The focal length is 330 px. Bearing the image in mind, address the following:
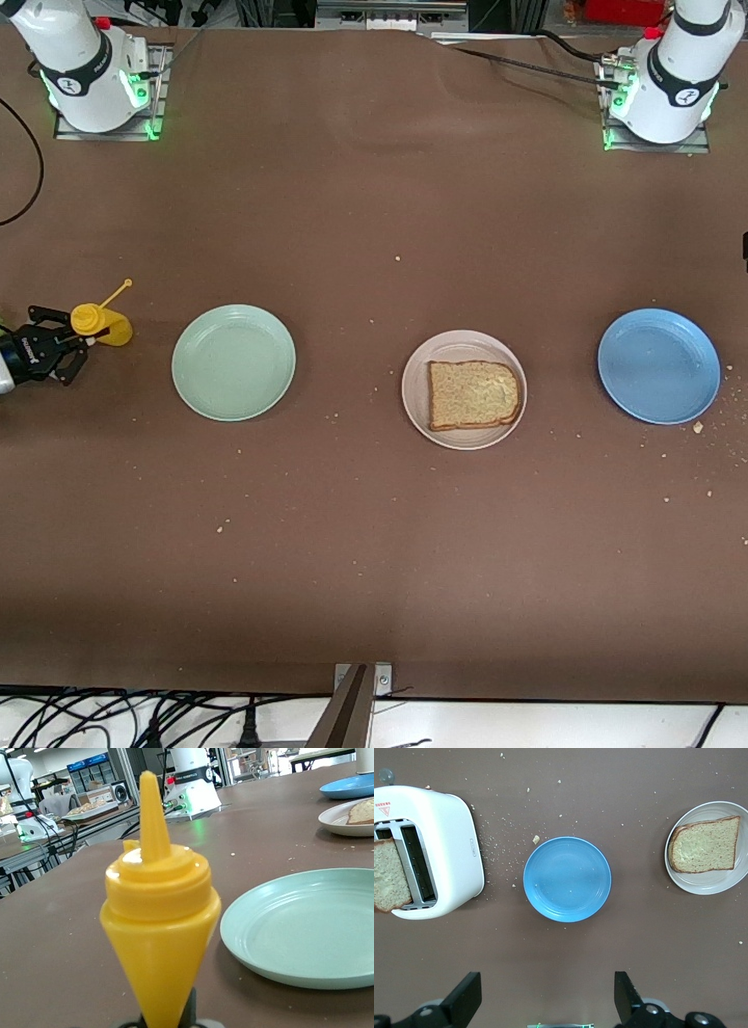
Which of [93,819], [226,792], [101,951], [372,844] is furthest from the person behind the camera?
[93,819]

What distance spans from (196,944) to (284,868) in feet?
1.34

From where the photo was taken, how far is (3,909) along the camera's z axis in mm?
658

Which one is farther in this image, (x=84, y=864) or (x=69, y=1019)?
(x=84, y=864)

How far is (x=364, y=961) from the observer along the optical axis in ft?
0.83

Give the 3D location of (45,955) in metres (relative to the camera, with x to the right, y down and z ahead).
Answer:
(-0.181, 0.087, 0.421)

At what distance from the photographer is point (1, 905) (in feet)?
2.26

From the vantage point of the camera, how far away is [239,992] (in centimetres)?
26.7

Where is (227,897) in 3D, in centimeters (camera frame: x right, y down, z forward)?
(5.5, 1.3, 44.6)

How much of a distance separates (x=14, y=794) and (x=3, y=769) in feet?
0.40

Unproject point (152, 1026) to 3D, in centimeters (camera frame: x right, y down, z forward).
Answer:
(-1.3, 5.1, 12.1)

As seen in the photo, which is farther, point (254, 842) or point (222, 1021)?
point (254, 842)

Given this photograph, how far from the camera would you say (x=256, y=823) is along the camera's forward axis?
79.3 cm

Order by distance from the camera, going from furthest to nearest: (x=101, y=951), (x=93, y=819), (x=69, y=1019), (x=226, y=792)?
(x=93, y=819), (x=226, y=792), (x=101, y=951), (x=69, y=1019)

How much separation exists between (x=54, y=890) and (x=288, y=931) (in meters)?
0.53

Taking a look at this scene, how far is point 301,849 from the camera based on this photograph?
21.60 inches

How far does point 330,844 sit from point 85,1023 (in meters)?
0.45

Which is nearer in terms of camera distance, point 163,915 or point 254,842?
point 163,915

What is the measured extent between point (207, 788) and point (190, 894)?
1.04 m

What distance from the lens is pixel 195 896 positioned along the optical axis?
0.10 meters

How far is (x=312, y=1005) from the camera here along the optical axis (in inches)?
9.18

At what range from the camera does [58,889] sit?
688mm

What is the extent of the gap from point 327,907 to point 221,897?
0.15m
